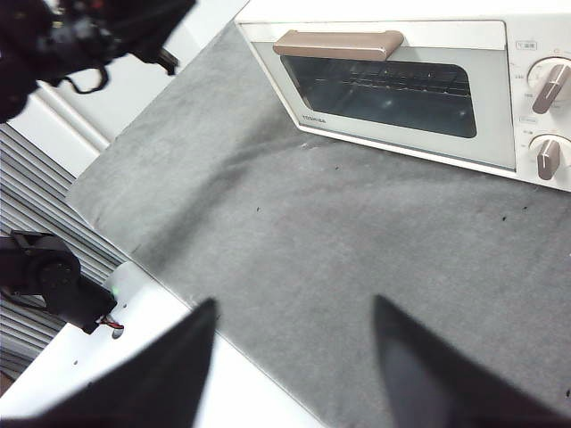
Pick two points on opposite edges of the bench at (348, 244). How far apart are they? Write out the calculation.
Actual size ~ 30.1 cm
Opposite edges: (280, 381), (395, 154)
Apparent size = sqrt((395 - 280)**2 + (381 - 154)**2) = 254 px
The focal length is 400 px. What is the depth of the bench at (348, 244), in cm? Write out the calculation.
Depth = focal length * actual size / apparent size = 400 * 30.1 / 254 = 47.4 cm
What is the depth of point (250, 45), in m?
0.49
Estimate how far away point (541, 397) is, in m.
0.31
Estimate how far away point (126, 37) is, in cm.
41.0
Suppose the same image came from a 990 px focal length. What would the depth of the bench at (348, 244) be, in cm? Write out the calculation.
Depth = focal length * actual size / apparent size = 990 * 30.1 / 254 = 117.3 cm
